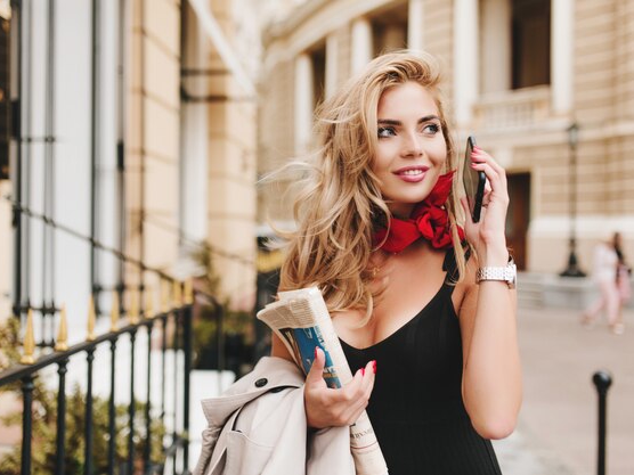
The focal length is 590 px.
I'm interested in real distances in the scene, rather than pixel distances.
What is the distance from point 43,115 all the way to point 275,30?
2712 centimetres

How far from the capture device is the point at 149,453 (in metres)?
2.90

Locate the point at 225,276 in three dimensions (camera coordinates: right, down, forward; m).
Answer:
(-1.44, 0.61, 9.31)

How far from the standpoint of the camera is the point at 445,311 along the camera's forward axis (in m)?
1.63

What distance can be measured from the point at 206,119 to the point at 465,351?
28.1ft

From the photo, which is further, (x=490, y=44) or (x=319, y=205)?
(x=490, y=44)

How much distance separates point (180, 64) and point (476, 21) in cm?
1287

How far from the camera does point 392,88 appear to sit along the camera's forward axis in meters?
1.76

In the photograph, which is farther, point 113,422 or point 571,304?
point 571,304

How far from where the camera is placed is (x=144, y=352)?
17.6ft

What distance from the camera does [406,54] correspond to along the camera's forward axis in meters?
1.82

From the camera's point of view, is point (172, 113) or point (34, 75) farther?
point (172, 113)

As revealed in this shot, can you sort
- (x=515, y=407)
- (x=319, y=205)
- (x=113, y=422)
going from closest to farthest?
(x=515, y=407), (x=319, y=205), (x=113, y=422)

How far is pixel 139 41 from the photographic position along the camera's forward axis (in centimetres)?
578

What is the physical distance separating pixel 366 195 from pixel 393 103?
29 cm

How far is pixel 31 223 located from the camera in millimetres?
4749

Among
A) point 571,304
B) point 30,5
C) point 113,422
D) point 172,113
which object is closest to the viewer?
point 113,422

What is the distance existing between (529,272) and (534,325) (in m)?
5.42

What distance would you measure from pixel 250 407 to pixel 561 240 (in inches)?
655

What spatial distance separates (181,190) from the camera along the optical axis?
9.25 metres

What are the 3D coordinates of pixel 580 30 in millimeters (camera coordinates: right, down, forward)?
(7316, -5755, 16644)

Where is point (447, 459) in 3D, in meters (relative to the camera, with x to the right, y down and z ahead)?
(0.36, 0.61, 1.65)

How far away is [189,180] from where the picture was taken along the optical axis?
930 centimetres
